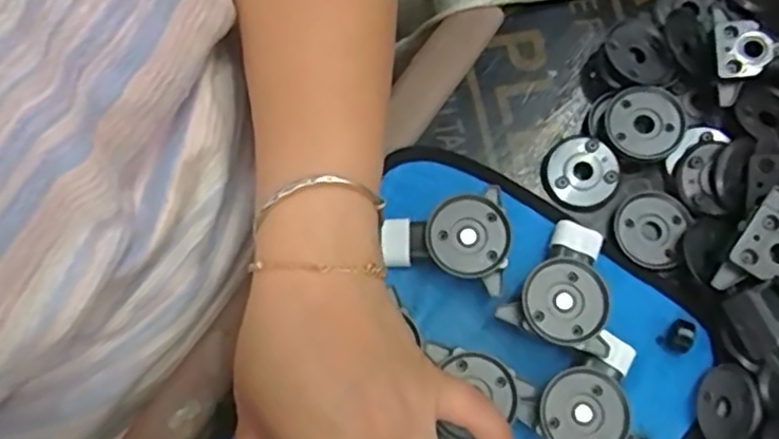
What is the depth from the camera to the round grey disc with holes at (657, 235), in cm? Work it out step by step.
Opposite edges: (613, 221), (692, 221)
True size across the line of sight: about 4.4 cm
Size in pixels = 692 - 613 = 79 px
Focal length: about 670 px
Depth = focal length * true size / size in pixels = 670 * 4.4 / 79 = 37.3 cm
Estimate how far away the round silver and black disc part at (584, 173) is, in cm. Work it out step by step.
Opposite edges: (540, 173), (620, 173)
True size across the line of sight: about 4.4 cm
Size in pixels = 620 - 540 = 80 px
Depth = focal length * true size / size in pixels = 670 * 4.4 / 80 = 36.9 cm
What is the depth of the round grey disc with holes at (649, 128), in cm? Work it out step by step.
Opposite edges: (603, 122), (685, 122)
True size across the line of sight: about 4.6 cm
Size in pixels = 685 - 603 = 82 px
Depth = focal length * true size / size in pixels = 670 * 4.6 / 82 = 37.6 cm
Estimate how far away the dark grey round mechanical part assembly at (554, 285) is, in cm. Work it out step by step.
Opposite edges: (599, 233), (529, 332)
True size across the line of sight: about 6.3 cm
Size in pixels = sqrt((599 - 529)^2 + (332 - 233)^2) = 121 px
Depth = focal length * true size / size in pixels = 670 * 6.3 / 121 = 34.9 cm
